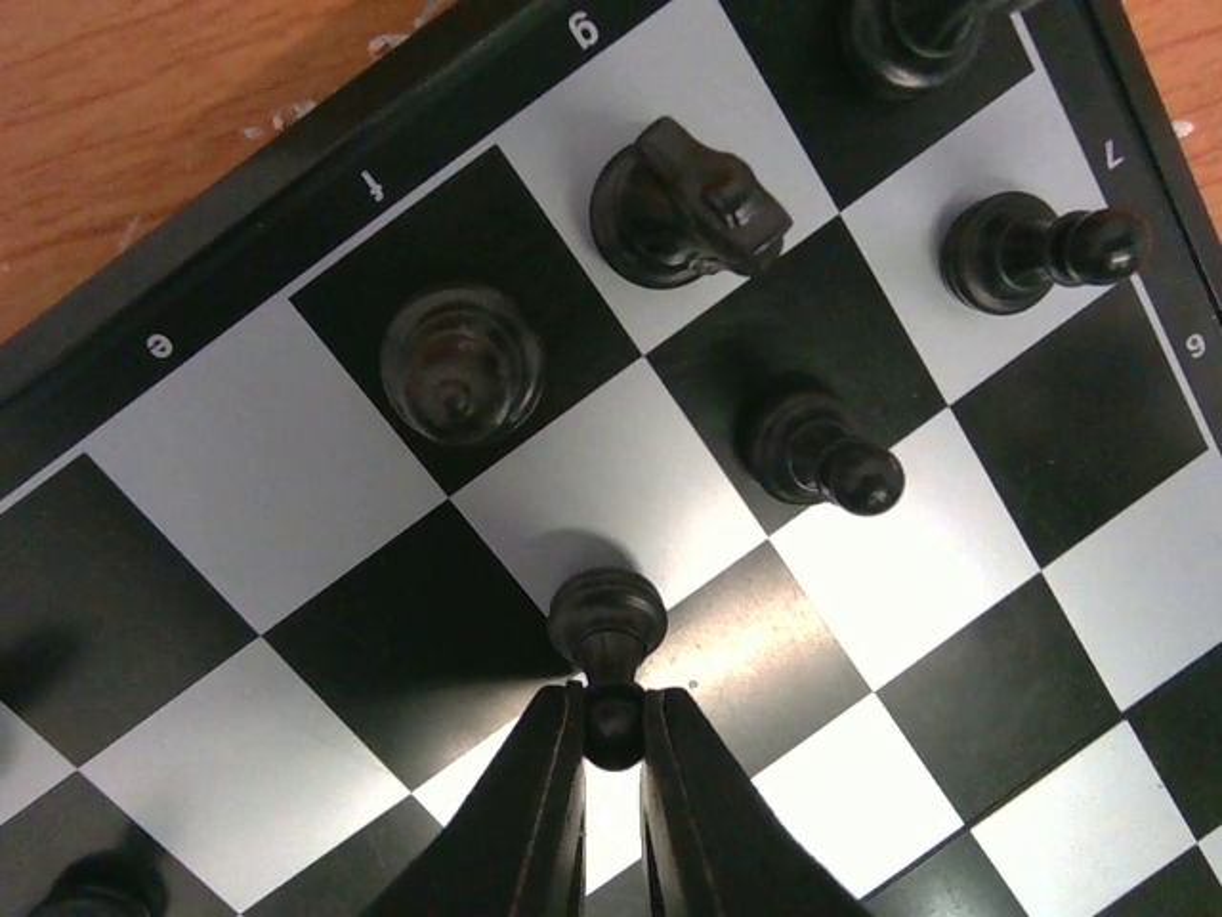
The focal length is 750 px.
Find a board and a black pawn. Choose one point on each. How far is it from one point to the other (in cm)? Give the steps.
Board: at (273, 600), depth ≈ 9.8 cm
Black pawn: at (1007, 249), depth ≈ 9.3 cm
Offset in the image plane ≈ 10.4 cm
Depth offset = 9.8 - 9.3 = 0.5 cm
Distance = √(offset in the image plane² + depth offset²) = √(10.4² + 0.5²) = 10.4 cm
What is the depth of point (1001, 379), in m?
0.105
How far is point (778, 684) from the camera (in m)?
0.111
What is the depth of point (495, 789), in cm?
6.4
